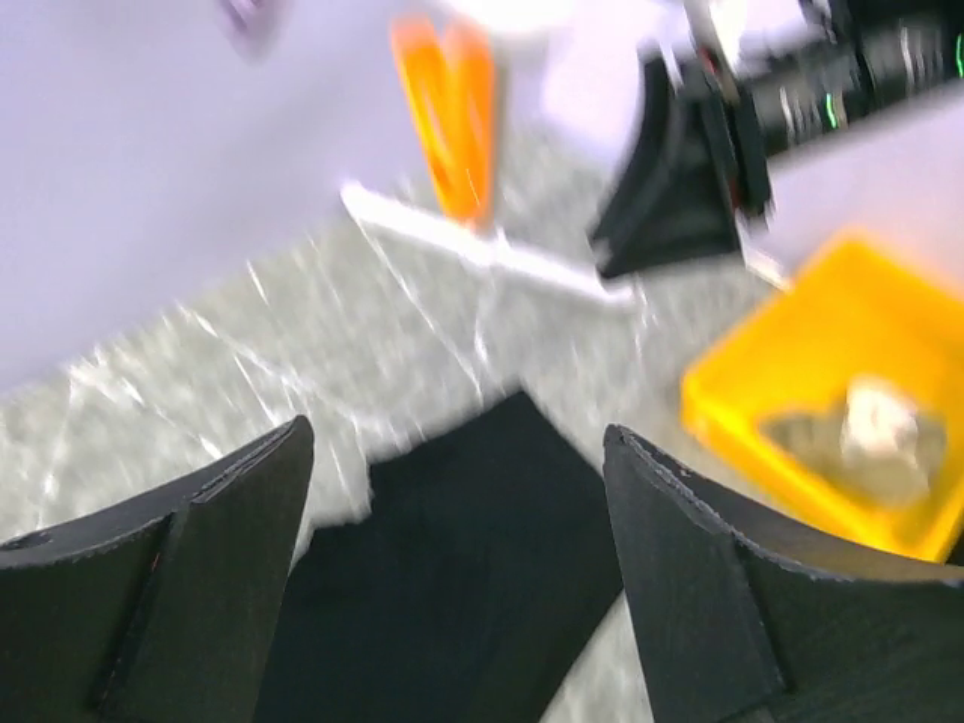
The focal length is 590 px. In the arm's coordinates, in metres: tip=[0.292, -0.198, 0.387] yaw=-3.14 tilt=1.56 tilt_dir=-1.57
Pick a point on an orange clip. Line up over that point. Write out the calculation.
Orange clip: pixel (449, 74)
Spot straight below the gripper: (430, 700)
Gap right in the image ~ -0.008 m (as if seen from straight overhead; perspective puts the point's pixel right of the landing spot)
Gap up in the image ~ 0.089 m
Image right, in the arm's axes = (cos(yaw), sin(yaw)) = (cos(-3.14), sin(-3.14)) = (-1.000, -0.002)
Image up, in the arm's axes = (-sin(yaw), cos(yaw)) = (0.002, -1.000)
Move = gap right * image right + gap up * image up = -0.008 * (-1.000, -0.002) + 0.089 * (0.002, -1.000) = (0.008, -0.089) m
Goal = tip + move = (0.292, -0.198) + (0.008, -0.089) = (0.300, -0.287) m
Distance to move = sqrt(0.008**2 + (-0.089)**2) = 0.089 m
Lined up already (within 0.02 m)? 0.089 >= 0.02, so no
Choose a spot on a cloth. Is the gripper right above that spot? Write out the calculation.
Cloth: pixel (449, 609)
Spot straight below the gripper: (430, 700)
Gap right in the image ~ 0.011 m
Gap up in the image ~ 0.065 m
Image right, in the arm's axes = (cos(yaw), sin(yaw)) = (cos(-3.14), sin(-3.14)) = (-1.000, -0.002)
Image up, in the arm's axes = (-sin(yaw), cos(yaw)) = (0.002, -1.000)
Move = gap right * image right + gap up * image up = 0.011 * (-1.000, -0.002) + 0.065 * (0.002, -1.000) = (-0.011, -0.065) m
Goal = tip + move = (0.292, -0.198) + (-0.011, -0.065) = (0.281, -0.263) m
Distance to move = sqrt((-0.011)**2 + (-0.065)**2) = 0.066 m
Lined up (within 0.02 m)? 0.066 >= 0.02, so no
